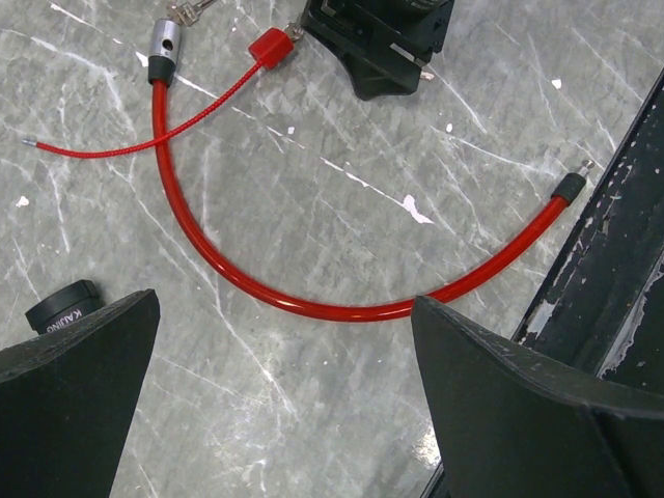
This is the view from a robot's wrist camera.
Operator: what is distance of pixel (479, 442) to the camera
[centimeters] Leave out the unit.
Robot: 9.5
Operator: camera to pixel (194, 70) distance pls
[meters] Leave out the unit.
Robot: 0.422
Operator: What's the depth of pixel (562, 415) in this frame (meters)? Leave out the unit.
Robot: 0.066
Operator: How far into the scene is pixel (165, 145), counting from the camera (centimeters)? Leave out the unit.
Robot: 40.1
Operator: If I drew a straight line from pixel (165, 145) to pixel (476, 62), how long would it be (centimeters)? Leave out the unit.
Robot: 29.7
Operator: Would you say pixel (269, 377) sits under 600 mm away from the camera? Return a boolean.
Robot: True
